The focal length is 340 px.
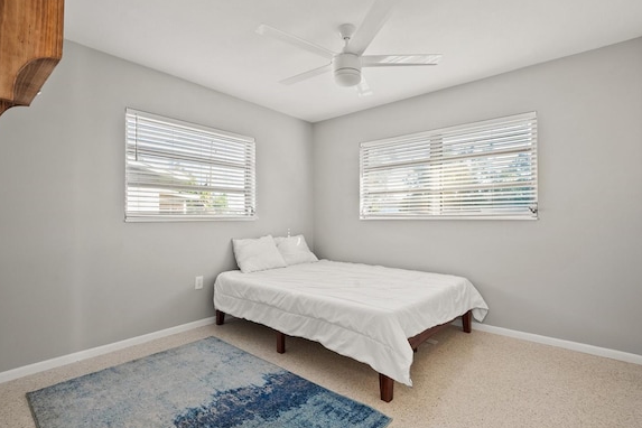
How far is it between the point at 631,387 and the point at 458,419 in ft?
4.32

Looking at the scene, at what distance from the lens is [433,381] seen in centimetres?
232

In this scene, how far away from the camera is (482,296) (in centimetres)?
329

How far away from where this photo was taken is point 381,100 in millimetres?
3948

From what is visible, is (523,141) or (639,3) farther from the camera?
(523,141)

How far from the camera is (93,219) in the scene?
284cm

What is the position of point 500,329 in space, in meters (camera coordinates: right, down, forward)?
(1.74, 1.13, 3.21)

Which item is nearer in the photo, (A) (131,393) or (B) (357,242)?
(A) (131,393)

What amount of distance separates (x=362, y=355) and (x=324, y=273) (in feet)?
4.46

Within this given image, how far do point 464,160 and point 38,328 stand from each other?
3.95 m

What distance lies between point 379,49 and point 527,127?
157 centimetres

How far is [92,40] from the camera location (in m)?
2.71

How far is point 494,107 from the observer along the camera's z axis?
325cm

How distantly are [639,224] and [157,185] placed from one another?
4100mm

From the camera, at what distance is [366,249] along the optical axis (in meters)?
4.26

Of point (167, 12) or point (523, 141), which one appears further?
point (523, 141)

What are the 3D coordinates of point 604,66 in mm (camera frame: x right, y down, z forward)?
(2315, -1202, 2680)

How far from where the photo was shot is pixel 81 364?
8.72 feet

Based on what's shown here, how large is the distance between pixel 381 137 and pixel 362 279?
1862 mm

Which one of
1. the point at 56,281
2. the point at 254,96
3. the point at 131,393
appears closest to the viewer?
the point at 131,393

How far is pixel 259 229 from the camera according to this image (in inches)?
164

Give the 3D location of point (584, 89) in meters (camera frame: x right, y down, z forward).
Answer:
(2.22, -1.05, 2.77)

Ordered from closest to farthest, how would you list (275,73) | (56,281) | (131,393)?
(131,393)
(56,281)
(275,73)
